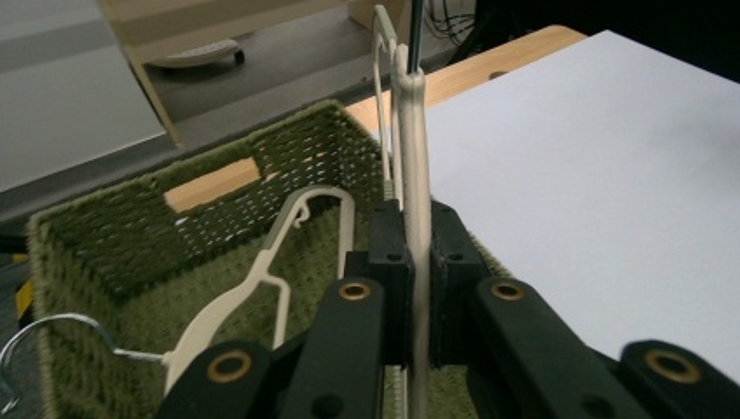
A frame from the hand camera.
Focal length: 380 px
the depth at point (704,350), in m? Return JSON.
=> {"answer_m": 0.320}
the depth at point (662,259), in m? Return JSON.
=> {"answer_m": 0.378}
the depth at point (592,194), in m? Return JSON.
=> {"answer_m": 0.436}
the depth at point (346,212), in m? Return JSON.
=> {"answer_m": 0.404}
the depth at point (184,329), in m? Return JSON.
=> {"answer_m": 0.334}
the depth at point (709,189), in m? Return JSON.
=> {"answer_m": 0.438}
